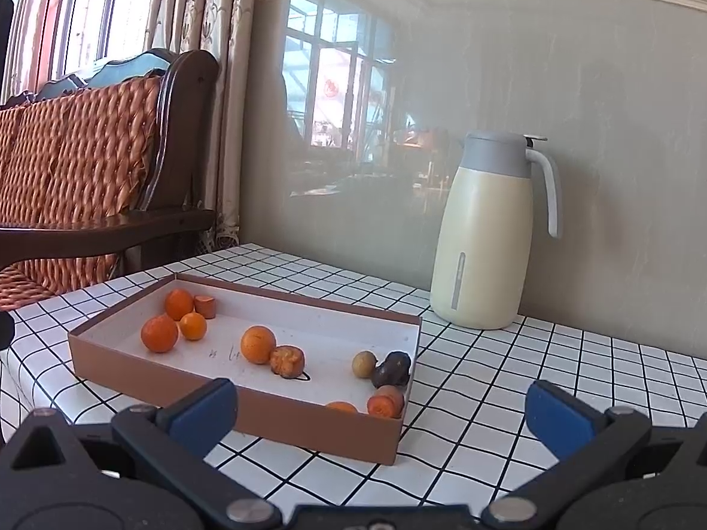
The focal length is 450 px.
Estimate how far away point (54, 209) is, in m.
0.937
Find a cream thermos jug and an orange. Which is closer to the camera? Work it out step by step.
Cream thermos jug: at (488, 215), depth ≈ 58.1 cm
Orange: at (159, 334), depth ≈ 43.7 cm
Depths: 43.7 < 58.1
Closer to the camera: orange
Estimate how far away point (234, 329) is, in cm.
52.6
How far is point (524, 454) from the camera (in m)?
0.363
